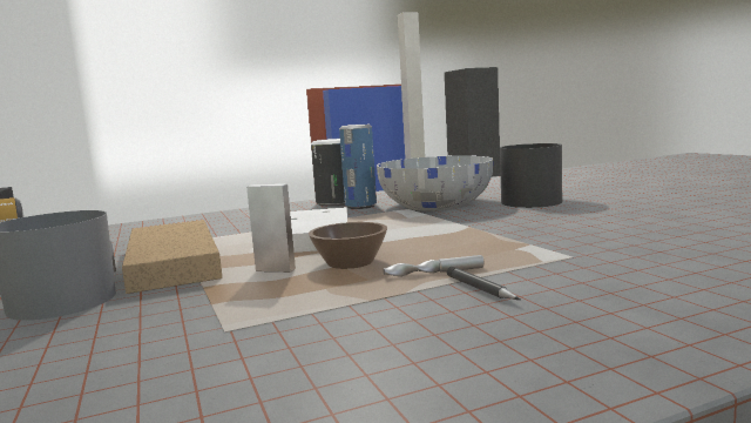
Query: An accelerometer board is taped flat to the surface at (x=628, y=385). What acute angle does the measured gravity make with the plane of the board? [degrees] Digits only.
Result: 90
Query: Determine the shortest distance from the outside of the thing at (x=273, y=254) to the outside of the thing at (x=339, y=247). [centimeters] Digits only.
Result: 1.6
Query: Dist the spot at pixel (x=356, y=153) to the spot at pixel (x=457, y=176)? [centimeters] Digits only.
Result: 17.9
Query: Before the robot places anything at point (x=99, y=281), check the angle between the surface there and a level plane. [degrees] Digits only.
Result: 88
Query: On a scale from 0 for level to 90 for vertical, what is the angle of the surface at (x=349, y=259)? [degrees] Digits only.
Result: 60
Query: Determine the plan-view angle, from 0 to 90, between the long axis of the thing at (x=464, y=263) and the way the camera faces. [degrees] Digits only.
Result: 82
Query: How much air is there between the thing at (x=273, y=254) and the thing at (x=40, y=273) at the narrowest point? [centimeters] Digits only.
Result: 13.0
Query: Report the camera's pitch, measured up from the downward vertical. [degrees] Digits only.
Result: 80
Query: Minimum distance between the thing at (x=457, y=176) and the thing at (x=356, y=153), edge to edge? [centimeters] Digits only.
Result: 1.0
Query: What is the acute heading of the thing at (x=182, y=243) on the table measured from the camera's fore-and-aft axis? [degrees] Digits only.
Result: 20
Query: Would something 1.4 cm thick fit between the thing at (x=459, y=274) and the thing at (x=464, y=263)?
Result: no
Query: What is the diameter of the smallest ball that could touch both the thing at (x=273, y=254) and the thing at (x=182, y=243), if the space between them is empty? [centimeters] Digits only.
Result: 3.4
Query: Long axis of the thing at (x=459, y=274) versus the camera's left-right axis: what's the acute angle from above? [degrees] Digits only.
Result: 64
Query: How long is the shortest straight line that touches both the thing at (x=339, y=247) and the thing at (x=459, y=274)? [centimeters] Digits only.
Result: 8.1
